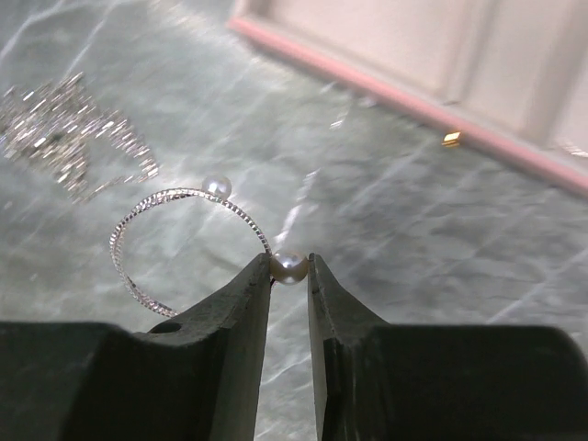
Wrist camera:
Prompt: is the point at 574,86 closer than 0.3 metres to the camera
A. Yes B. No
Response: A.

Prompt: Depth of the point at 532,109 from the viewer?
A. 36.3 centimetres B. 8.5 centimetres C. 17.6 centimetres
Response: C.

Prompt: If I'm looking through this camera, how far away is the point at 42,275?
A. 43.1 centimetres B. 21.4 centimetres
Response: B.

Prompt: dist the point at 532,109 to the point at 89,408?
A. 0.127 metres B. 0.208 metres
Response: B.

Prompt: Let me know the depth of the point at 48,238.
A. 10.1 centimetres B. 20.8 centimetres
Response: B.

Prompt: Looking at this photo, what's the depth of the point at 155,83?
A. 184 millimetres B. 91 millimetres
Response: A.

